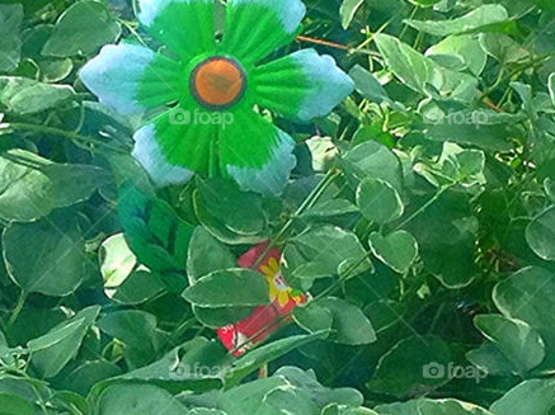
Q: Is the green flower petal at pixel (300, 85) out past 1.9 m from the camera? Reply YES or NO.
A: NO
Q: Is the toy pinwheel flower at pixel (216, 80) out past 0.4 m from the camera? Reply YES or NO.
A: YES
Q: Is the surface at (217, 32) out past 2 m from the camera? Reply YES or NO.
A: NO
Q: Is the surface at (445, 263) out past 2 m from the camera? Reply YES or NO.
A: NO
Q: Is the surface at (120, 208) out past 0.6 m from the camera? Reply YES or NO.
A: YES
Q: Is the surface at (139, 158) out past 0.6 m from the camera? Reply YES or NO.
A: YES
